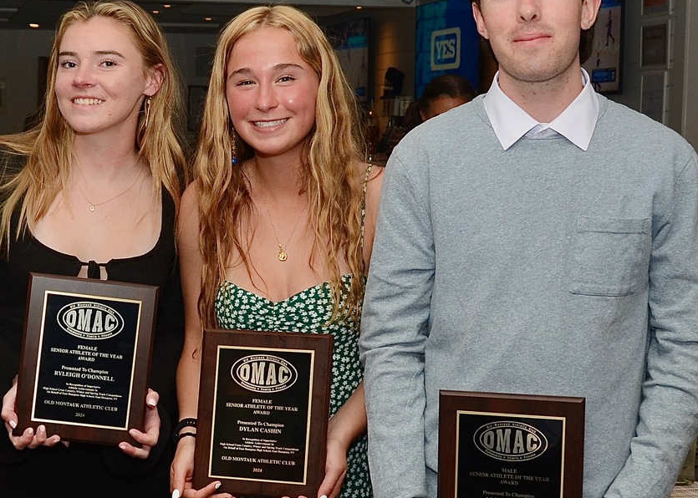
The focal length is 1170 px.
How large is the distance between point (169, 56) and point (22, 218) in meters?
0.42

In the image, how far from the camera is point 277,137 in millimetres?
2045

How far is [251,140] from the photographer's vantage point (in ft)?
6.75

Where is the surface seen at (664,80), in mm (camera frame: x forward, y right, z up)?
(8312, 2153, 1148)

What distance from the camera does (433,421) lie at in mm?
1800

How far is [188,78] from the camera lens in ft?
61.1

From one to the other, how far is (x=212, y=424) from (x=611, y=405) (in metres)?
0.64

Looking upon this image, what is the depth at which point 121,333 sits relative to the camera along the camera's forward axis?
1958 millimetres

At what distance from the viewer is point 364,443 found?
2.06 meters

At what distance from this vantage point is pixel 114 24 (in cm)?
211

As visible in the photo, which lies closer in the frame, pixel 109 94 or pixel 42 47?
pixel 109 94

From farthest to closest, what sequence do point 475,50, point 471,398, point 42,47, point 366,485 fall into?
1. point 42,47
2. point 475,50
3. point 366,485
4. point 471,398

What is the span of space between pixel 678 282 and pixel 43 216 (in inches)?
43.1

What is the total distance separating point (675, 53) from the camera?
824cm

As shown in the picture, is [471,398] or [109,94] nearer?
[471,398]

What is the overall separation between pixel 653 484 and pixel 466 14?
8.83 metres

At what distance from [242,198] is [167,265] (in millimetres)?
187

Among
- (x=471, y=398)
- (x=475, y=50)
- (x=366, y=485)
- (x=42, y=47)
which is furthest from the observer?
(x=42, y=47)

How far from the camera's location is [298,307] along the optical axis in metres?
2.02

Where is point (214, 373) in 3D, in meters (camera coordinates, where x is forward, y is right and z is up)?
(1.92, -0.22, -0.21)

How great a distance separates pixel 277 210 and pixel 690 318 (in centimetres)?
75

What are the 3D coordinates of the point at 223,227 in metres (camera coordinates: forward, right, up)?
(2.09, -0.23, 0.04)
